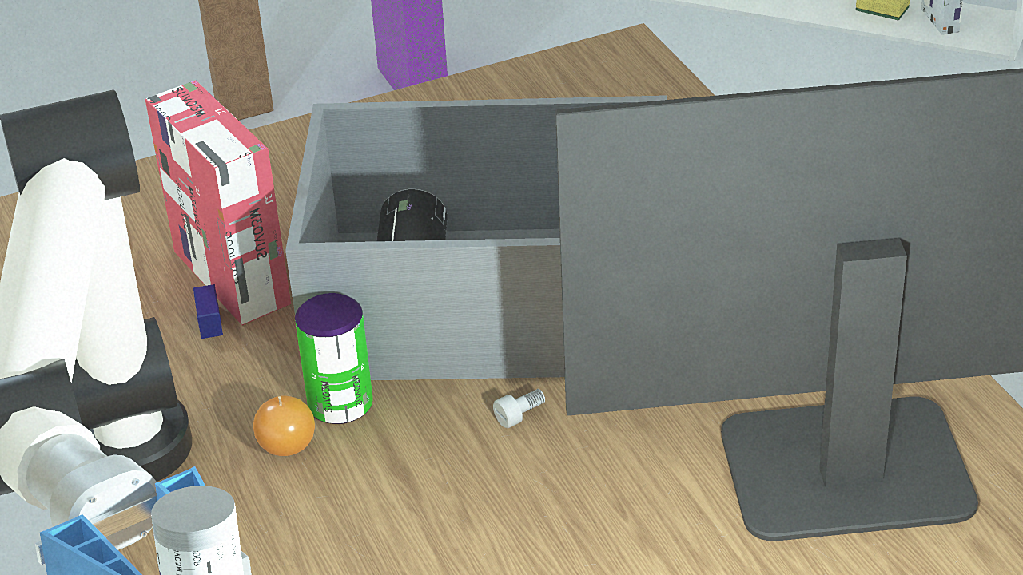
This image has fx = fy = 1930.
By my estimate, point [881, 120] is 5.2 ft from the camera.
The distance between the lens and the bolt at [515, 407] is 6.2 ft.
The box at [220, 200] appears at a camera distance of 6.4 ft.
The actual distance between the box at [220, 200] and the block at [208, 311] is close to 0.4 ft.
The block at [208, 311] appears at a camera distance of 6.6 ft.
Measured from the camera, the can at [334, 358] is 6.1 ft away.
Between point [483, 116] and point [658, 401], the more distant from the lens is point [483, 116].
The can at [334, 358] and the bolt at [515, 407] are 0.6 ft apart.
